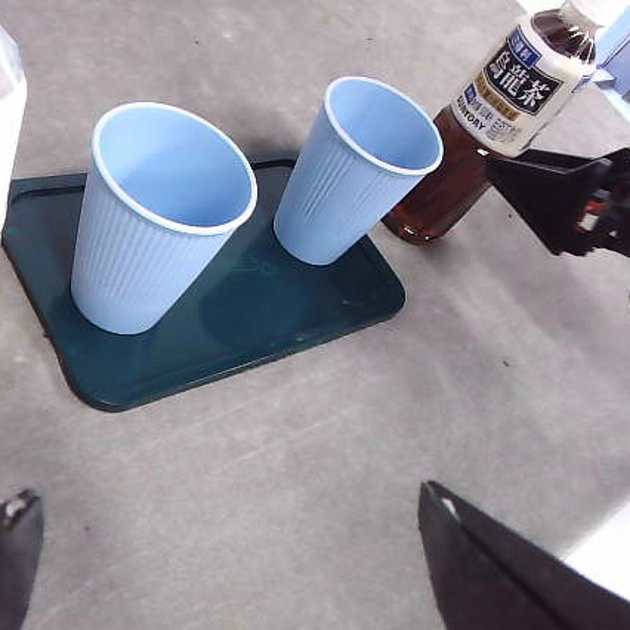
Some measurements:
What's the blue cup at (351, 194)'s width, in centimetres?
7.1 centimetres

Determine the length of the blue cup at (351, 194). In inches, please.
4.8 inches

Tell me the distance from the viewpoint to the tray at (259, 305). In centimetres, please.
44.6 centimetres

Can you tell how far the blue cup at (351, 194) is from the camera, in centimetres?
42.2 centimetres

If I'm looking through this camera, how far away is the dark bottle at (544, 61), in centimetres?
42.3 centimetres

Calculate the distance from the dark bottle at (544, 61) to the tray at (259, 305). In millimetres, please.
235 millimetres

